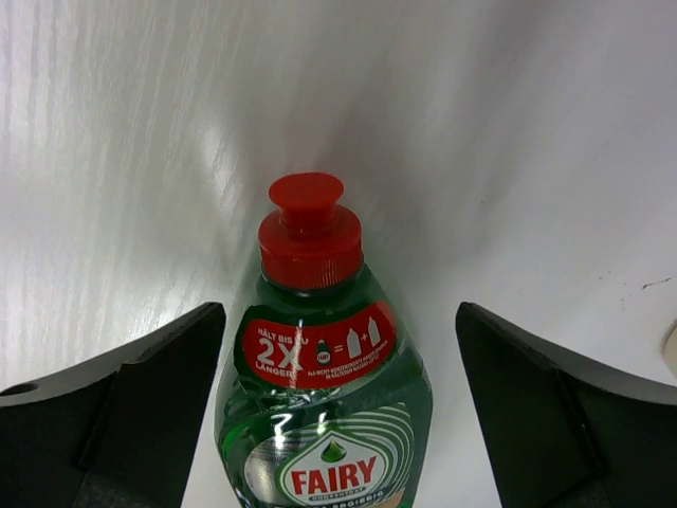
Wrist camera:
Depth of the point at (x=385, y=289) from the viewer?
0.172 m
What's the depth of the point at (x=365, y=184) in this frame?
0.142 m
Which is closer: the point at (x=20, y=209), the point at (x=178, y=19)?
The point at (x=178, y=19)
What is the distance between the point at (x=385, y=289) and the point at (x=178, y=19), measured point to point?
0.116 m
How distant is the point at (x=365, y=184) from the point at (x=437, y=380)?
0.123 m
How much extra distance from the camera does the point at (x=437, y=380) have compared with the point at (x=449, y=122)?
0.083 m
The point at (x=163, y=74) is how far from the camera?
0.112 m
